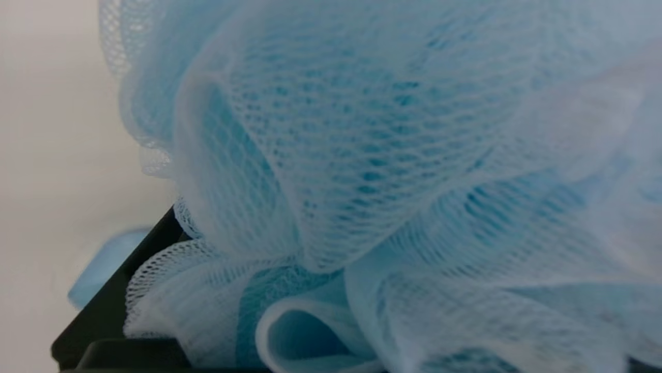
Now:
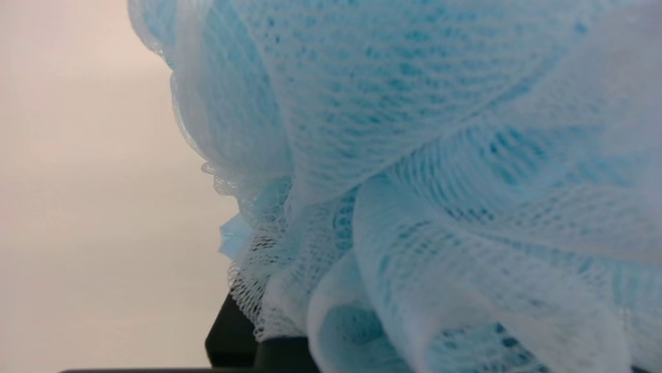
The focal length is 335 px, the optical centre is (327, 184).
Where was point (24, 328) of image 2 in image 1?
out of view
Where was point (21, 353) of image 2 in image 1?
out of view
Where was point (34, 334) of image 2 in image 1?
out of view
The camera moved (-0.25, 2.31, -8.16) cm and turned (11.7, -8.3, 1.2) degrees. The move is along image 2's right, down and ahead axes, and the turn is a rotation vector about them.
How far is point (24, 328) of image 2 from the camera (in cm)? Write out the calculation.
Same point in image 1: out of view, so can't triangulate
Estimated depth ≈ 28.6 cm
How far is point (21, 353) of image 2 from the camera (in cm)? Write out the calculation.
Same point in image 1: out of view, so can't triangulate
Estimated depth ≈ 29.1 cm
